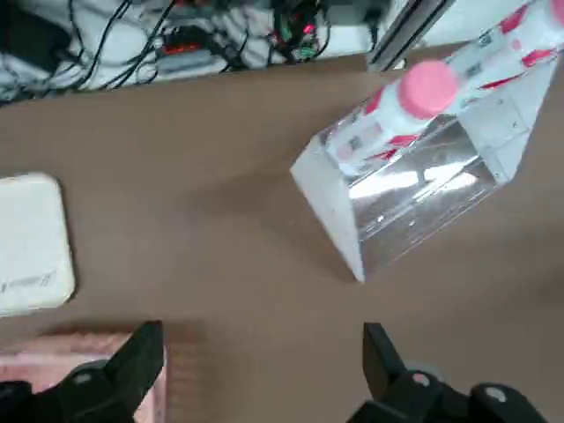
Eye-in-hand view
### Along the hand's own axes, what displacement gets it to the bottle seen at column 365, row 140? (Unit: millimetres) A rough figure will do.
right by 81 millimetres, up by 99 millimetres and forward by 174 millimetres

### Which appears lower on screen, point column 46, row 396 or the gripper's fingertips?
point column 46, row 396

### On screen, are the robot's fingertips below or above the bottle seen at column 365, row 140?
below

